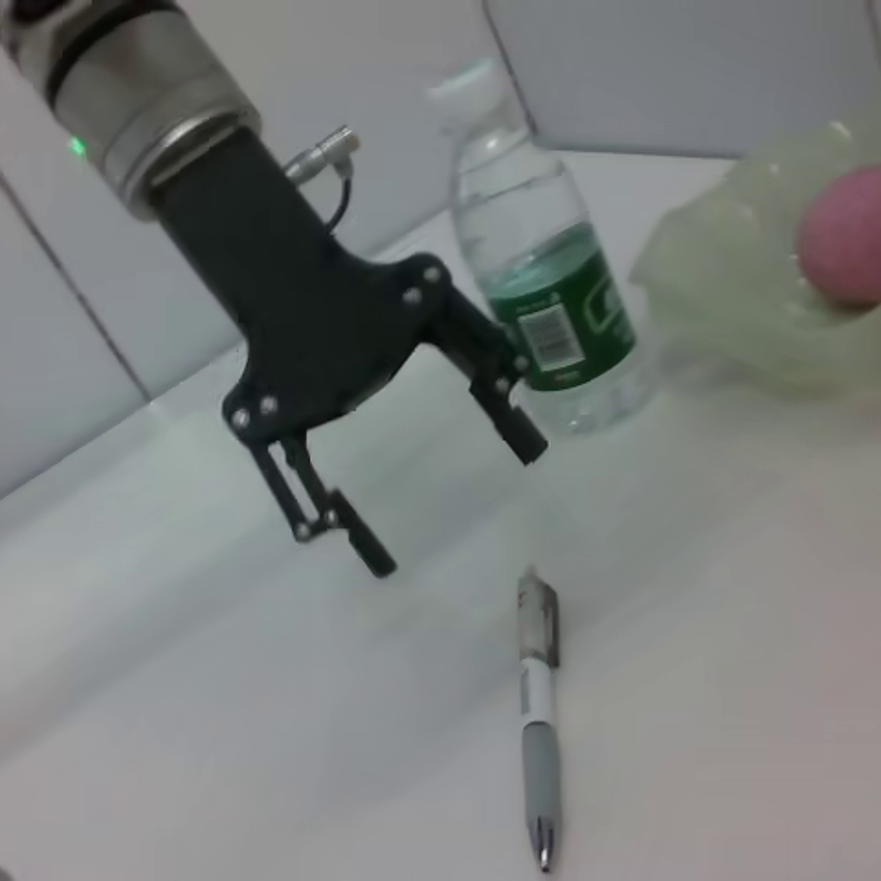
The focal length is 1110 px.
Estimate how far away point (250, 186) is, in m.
0.385
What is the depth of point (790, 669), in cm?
36.7
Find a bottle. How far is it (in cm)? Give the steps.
Pixel: (529, 243)
Endpoints: (460, 76), (604, 424)
Size in the image = sqrt((604 - 460)^2 + (424 - 76)^2) = 377 px
Physical size: about 17.5 cm
Depth = focal length * physical size / size in the image = 1110 * 17.5 / 377 = 51.5 cm
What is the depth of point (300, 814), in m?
0.418
